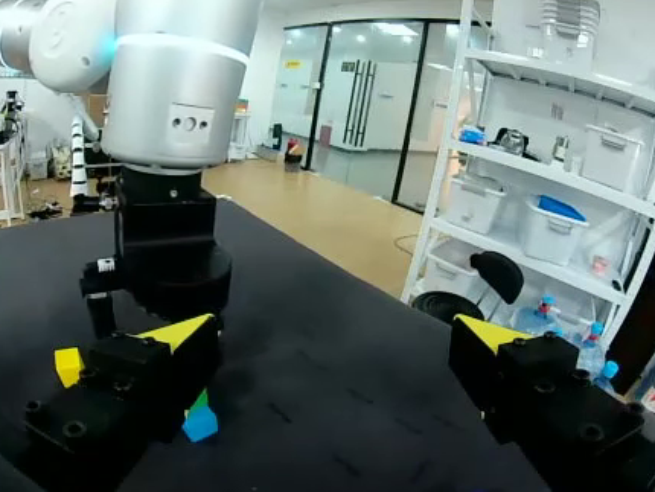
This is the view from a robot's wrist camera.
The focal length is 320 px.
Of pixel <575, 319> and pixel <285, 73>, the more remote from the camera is pixel <285, 73>.
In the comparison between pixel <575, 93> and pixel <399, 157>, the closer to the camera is pixel <575, 93>.
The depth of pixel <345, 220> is 3.02 m.
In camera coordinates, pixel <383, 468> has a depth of 0.25 m.
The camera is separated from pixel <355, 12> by 3.36 m.
